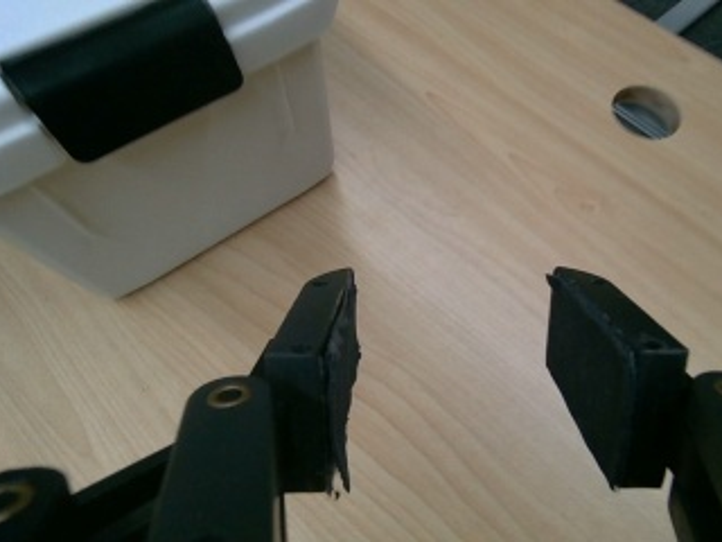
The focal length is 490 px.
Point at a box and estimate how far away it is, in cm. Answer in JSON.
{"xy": [111, 188], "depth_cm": 20.7}
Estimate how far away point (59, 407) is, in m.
0.251
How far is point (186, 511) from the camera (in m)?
0.049
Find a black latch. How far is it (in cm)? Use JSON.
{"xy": [107, 84], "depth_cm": 16.0}
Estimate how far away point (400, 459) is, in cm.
24.7
